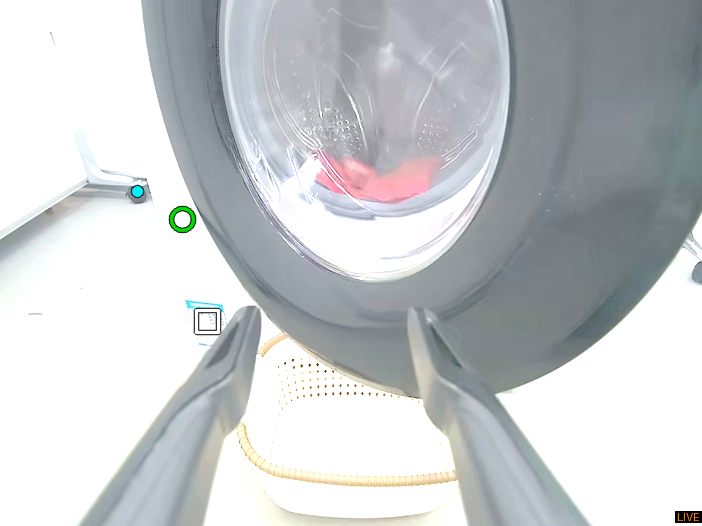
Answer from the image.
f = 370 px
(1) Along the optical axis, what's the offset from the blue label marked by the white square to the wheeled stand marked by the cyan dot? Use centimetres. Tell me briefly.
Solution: Around 62.6 cm deeper.
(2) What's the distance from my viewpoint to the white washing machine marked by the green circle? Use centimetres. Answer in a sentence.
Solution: I'd estimate 51.9 cm.
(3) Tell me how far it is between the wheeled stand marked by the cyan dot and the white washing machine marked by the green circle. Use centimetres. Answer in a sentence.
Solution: The distance is about 89.9 cm.
